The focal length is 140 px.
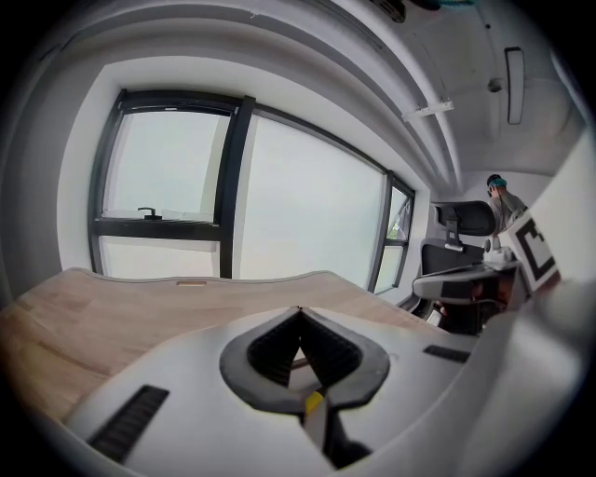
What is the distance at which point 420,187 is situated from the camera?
169.3 cm

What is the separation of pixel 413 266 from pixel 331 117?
2.460 metres

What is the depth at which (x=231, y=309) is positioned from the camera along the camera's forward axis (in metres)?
0.361

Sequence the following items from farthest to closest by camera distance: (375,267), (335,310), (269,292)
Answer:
(375,267) → (269,292) → (335,310)

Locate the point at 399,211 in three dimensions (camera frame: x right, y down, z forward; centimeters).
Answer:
(160.4, -40.8, 191.0)

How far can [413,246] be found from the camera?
1987 mm

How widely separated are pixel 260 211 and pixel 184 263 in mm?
602

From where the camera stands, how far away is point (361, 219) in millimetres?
1456

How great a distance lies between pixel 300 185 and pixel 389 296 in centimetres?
223.5

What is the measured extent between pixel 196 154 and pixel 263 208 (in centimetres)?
56.7

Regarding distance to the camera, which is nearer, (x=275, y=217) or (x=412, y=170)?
(x=275, y=217)

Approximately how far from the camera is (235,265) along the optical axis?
918 mm

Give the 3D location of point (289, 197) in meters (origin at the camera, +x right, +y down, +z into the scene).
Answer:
(-0.065, -0.308, 1.033)

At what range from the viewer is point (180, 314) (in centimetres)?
28.5

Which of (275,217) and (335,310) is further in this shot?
(275,217)

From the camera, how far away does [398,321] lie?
354mm

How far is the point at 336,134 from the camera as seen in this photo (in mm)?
1033

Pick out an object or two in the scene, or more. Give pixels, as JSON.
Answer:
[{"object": "yellow handle", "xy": [315, 402]}]
